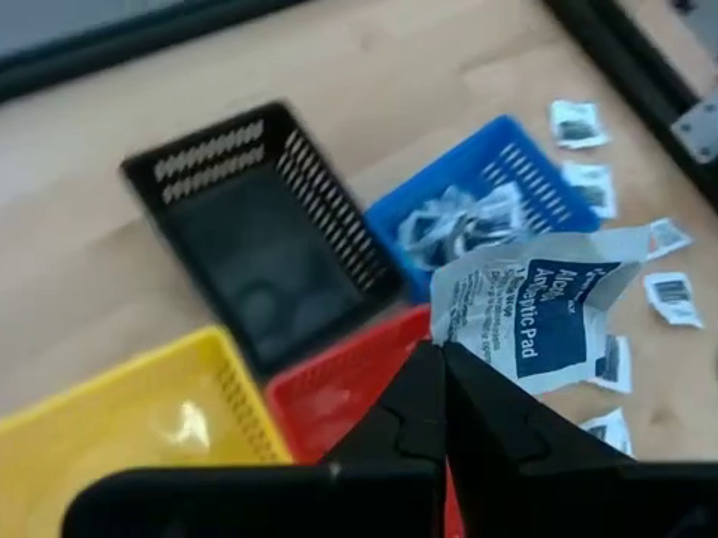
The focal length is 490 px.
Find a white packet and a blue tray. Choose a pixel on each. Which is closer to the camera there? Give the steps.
White packet: pixel (667, 286), depth: about 43.9 cm
Blue tray: pixel (498, 157), depth: about 39.0 cm
Comparison: 39.0 < 43.9
Closer: blue tray
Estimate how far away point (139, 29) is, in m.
0.349
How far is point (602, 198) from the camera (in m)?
0.446
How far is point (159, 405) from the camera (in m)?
0.287
